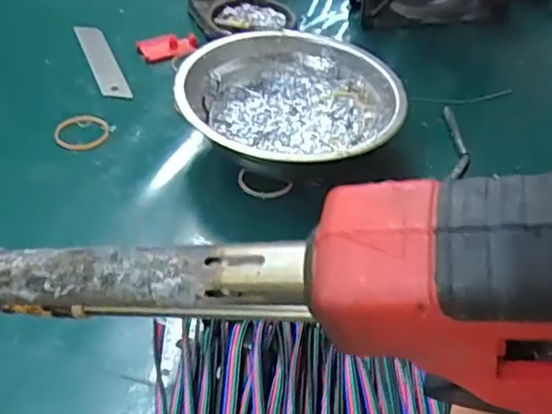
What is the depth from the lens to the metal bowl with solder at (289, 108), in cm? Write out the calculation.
Opposite edges: (176, 108), (408, 108)
Actual size parallel to the image plane ≈ 13.6 cm
Apparent size = 408 − 176 = 232 px
Focal length ≈ 600 px
Distance from the camera = focal length × actual size / apparent size = 600 × 13.6 / 232 = 35.2 cm
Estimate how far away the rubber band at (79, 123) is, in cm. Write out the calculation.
Opposite edges: (53, 133), (111, 133)
Actual size parallel to the image plane ≈ 3.6 cm
Apparent size = 111 − 53 = 58 px
Distance from the camera = focal length × actual size / apparent size = 600 × 3.6 / 58 = 37.2 cm
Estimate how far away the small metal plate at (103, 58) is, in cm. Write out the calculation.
Opposite edges: (86, 26), (118, 98)
Actual size parallel to the image plane ≈ 5.7 cm
Apparent size = √((118 − 86)² + (98 − 26)²) = 79 px
Distance from the camera = focal length × actual size / apparent size = 600 × 5.7 / 79 = 43.3 cm
